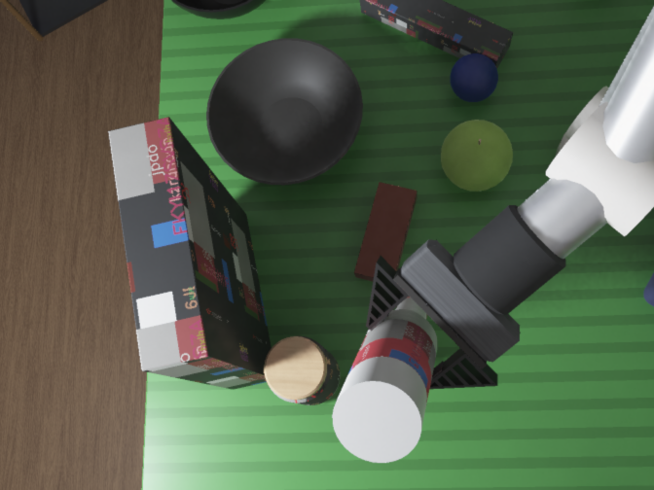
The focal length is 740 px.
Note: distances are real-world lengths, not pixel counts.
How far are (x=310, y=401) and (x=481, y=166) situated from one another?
312mm

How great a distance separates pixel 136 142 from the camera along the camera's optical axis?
2.008 ft

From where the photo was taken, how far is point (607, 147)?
497mm

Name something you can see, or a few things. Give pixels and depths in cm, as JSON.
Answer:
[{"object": "ball", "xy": [474, 78], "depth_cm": 84.9}, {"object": "bottle", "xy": [388, 387], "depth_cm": 48.2}, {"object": "jar", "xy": [302, 371], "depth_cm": 72.1}, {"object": "bowl", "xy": [284, 111], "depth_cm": 92.0}]

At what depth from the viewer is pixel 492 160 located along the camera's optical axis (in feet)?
2.65

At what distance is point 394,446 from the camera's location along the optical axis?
1.615 feet

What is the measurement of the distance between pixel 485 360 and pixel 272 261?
36.5 cm

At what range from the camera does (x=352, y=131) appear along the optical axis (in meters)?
0.86

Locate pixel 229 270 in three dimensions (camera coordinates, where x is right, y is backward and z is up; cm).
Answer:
(-9.4, -71.5, -2.5)

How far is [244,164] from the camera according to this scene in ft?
2.89

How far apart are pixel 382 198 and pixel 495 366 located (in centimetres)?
22.8

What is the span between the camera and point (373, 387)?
1.589 feet

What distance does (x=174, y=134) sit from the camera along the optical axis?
0.62 metres

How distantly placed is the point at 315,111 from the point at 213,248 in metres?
0.31

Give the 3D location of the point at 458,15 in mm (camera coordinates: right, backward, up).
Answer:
(159, -890, 278)
